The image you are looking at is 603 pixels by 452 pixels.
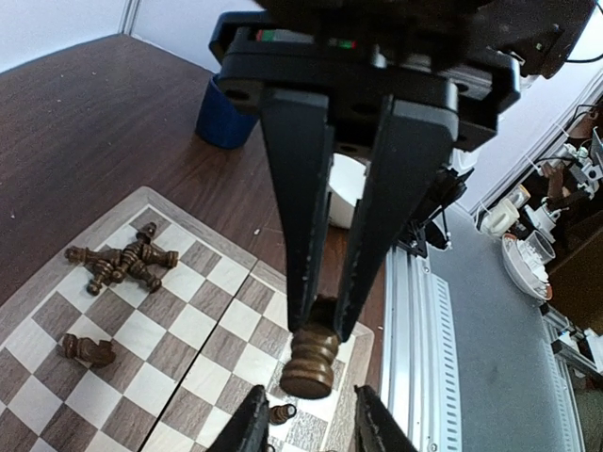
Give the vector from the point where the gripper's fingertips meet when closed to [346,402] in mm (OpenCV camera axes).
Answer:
(30, 92, 155)

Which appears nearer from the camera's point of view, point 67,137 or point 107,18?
point 67,137

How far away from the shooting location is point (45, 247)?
0.220 meters

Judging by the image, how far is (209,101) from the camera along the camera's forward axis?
0.392m

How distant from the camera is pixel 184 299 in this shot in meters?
0.240

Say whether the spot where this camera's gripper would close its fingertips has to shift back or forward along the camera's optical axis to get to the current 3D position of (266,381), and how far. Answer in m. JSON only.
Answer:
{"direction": "forward", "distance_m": 0.135}

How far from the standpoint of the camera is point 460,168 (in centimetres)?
42.9

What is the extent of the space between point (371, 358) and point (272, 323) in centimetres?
12.8

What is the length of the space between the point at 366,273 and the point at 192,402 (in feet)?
0.572

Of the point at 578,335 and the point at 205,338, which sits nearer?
the point at 205,338

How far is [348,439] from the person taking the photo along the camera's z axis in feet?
0.739

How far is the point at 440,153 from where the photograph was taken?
7.9cm

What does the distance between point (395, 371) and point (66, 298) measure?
1.075 feet

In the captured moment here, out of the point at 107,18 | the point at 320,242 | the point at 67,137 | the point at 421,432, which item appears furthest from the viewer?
the point at 107,18

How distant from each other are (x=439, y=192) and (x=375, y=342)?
0.266 metres

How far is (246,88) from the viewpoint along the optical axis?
0.087 meters

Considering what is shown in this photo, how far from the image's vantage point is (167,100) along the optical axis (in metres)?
0.455

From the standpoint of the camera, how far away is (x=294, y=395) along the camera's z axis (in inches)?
3.55

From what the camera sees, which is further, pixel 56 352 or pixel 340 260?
pixel 340 260

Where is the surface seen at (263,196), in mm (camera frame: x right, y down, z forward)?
(-61, -52, 413)

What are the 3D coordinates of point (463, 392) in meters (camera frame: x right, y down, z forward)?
(0.199, 0.203, 0.346)

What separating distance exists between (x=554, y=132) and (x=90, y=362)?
0.877m

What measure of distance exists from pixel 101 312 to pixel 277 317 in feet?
0.488

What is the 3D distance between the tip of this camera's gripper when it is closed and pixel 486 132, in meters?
0.108

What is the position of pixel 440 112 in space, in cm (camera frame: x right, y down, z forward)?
(3.5, -3.3, 7.7)

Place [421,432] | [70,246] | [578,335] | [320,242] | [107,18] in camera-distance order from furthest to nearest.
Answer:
[578,335]
[107,18]
[421,432]
[70,246]
[320,242]

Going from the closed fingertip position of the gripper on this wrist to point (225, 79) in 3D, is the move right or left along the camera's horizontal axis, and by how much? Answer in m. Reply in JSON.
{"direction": "left", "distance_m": 0.026}
